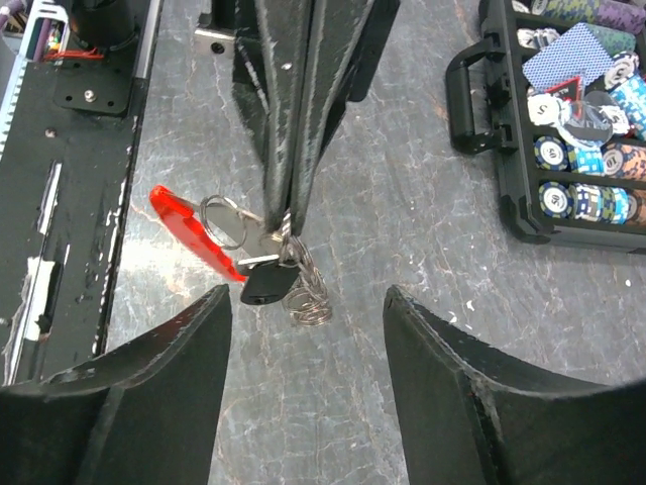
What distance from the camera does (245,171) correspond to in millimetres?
450

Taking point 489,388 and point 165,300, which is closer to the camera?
point 489,388

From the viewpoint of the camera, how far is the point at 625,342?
1.576 feet

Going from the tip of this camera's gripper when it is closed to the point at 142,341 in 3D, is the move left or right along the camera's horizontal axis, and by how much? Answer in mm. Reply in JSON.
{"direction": "left", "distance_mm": 34}

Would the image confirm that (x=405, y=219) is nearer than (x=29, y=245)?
No

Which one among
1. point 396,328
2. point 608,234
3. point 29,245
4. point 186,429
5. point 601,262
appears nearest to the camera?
point 186,429

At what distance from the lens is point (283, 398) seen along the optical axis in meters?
0.393

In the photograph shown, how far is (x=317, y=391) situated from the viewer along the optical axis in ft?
1.314

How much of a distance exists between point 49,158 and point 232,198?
0.177 m

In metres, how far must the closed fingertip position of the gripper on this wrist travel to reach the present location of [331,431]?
0.288

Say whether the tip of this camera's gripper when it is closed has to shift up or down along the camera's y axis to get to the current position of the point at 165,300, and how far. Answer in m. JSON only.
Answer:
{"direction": "down", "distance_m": 0.036}

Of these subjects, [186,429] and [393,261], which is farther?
[393,261]

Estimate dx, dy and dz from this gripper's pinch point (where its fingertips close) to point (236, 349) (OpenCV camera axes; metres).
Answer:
(-0.074, 0.080, 0.248)

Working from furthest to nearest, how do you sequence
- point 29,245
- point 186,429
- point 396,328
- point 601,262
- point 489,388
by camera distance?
point 601,262, point 29,245, point 396,328, point 186,429, point 489,388

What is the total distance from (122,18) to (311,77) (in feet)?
1.253

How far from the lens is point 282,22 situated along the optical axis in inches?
5.30

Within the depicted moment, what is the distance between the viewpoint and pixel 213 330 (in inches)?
4.64

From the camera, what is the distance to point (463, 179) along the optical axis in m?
0.501

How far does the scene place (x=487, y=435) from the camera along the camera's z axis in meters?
0.062

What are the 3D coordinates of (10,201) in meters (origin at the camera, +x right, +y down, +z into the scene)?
(-0.288, -0.038, 0.391)

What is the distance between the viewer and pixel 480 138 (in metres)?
0.480

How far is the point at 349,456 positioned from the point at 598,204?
34.5 cm

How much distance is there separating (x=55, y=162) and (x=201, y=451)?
39.8cm

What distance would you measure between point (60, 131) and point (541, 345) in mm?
534

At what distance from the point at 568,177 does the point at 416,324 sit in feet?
1.423

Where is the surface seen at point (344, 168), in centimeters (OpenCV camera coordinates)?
(2.3, -8.0, 47.5)

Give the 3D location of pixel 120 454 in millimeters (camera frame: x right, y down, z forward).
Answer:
(-29, 31, 62)
